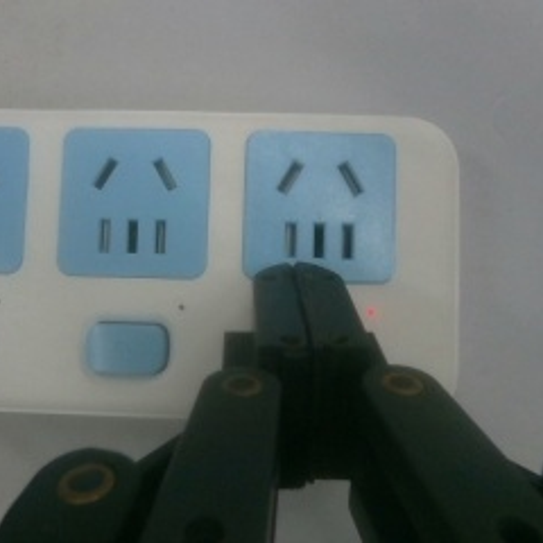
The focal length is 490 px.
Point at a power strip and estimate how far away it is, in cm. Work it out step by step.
Pixel: (21, 252)
Edge pixels: (110, 412), (115, 111)
Size in the image = √((115 - 110)² + (412 - 111)²) = 301 px
Real size ≈ 6.9 cm
Depth = focal length × real size / size in the image = 490 × 6.9 / 301 = 11.2 cm
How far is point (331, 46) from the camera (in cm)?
14.5
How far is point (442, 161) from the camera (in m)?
0.113
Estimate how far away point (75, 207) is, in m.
0.113
